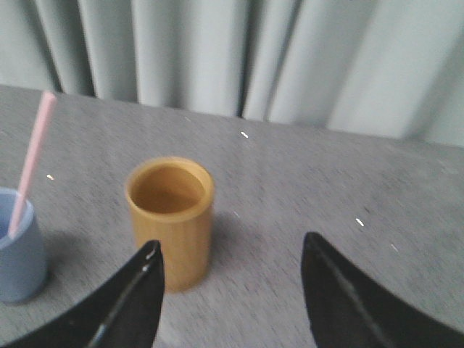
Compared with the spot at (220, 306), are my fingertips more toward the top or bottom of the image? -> The fingertips are closer to the top edge than the spot at (220, 306).
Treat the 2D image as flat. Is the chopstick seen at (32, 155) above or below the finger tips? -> The chopstick seen at (32, 155) appears above the finger tips in the 2D image.
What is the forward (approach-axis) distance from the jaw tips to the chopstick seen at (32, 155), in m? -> Approx. 0.189 m.
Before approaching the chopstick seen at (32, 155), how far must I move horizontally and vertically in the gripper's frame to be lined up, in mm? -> The sideways and vertical offset from the gripper's axis to the chopstick seen at (32, 155) is 171 mm to the left and 28 mm down.
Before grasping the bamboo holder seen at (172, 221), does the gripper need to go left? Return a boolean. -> true
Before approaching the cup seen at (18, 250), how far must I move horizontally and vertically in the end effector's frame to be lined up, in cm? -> In the tool frame, pointing the fingers straight at the cup seen at (18, 250) calls for a shift of 18.8 cm to the left and 10.8 cm down.
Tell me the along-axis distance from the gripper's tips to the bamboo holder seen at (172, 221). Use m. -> The bamboo holder seen at (172, 221) is 0.164 m ahead.
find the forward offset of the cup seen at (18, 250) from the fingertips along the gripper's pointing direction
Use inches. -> It's 6.6 in.
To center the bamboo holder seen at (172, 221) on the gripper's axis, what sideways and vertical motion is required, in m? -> To line the gripper up with the bamboo holder seen at (172, 221) in its own frame, it should move 0.052 m to the left and 0.077 m down.
